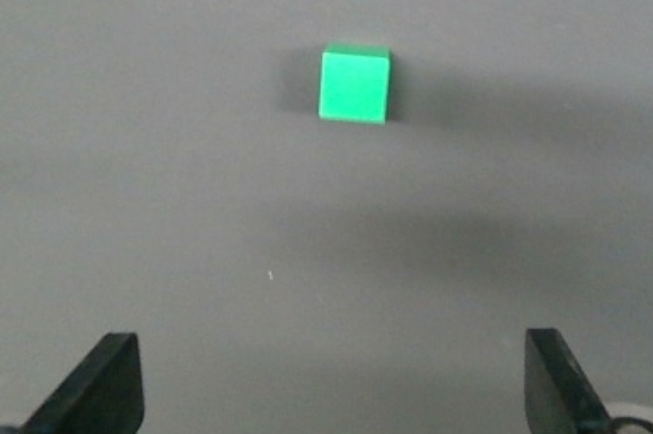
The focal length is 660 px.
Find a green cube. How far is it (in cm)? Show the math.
Location: (355, 85)
Opposite edges: (320, 81), (391, 87)
Span in pixels = sqrt((391 - 320)^2 + (87 - 81)^2) = 71 px
Physical span ≈ 3.8 cm
Distance from the camera = focal length * physical span / span in pixels = 660 * 3.8 / 71 = 35.3 cm
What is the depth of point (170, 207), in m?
0.41
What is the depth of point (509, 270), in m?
0.41
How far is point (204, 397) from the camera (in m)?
0.44
